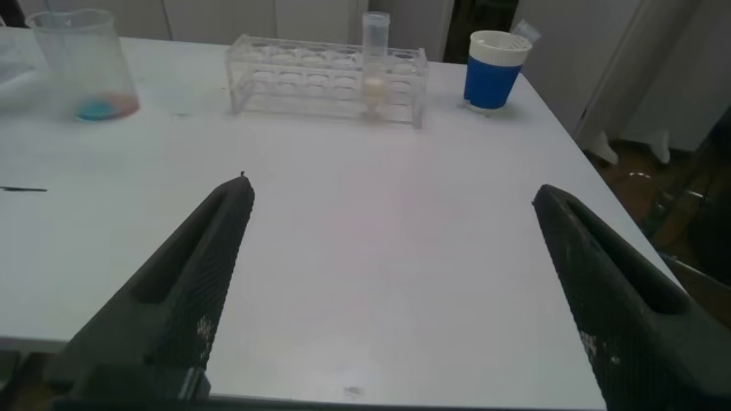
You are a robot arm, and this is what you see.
In the real world, the longest dimension of the cup at column 498, row 47 is about 9.9cm.
Side to side, the width of the cup at column 498, row 47 is about 6.2cm.
